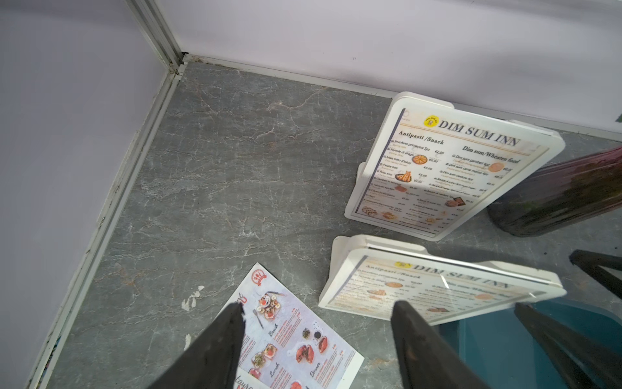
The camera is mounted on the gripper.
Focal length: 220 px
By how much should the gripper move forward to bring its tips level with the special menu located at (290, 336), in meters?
0.137m

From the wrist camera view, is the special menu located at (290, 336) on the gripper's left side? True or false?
true

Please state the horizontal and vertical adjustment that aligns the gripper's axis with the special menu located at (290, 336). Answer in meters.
0.035m to the left / 0.240m down

